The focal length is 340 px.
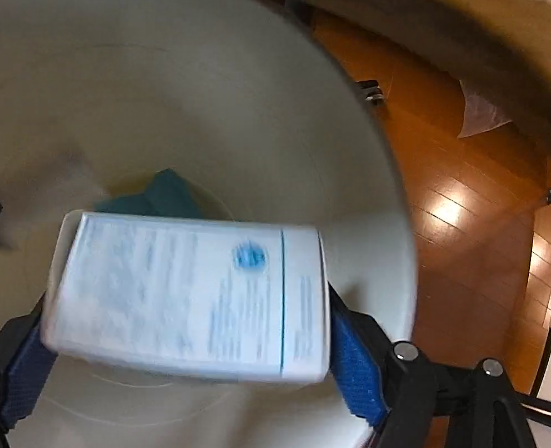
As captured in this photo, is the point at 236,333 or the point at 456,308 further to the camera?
the point at 456,308

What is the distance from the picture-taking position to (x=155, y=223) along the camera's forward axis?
0.274 feet

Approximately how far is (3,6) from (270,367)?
196 millimetres

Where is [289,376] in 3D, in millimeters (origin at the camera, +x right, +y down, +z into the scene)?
(4, 32, 67)

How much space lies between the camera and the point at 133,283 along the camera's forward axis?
0.240 ft

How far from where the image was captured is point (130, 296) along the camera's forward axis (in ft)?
0.23

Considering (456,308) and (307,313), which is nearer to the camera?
(307,313)

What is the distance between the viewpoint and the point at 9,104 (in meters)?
0.14

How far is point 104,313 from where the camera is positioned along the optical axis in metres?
0.07

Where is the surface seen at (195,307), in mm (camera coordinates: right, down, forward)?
(-17, 19, 72)

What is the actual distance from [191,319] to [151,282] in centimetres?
1.3

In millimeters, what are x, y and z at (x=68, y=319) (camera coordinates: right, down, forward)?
(-46, 23, 65)

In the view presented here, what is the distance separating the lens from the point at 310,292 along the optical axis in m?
0.08

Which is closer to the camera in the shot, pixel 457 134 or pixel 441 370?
pixel 441 370

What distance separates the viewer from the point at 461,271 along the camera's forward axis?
2.793 ft

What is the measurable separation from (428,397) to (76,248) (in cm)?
9.3

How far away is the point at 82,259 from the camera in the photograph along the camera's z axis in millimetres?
75

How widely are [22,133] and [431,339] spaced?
3.124 feet

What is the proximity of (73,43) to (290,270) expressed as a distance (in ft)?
0.53

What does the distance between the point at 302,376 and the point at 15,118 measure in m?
0.20

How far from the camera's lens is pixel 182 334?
6.8cm
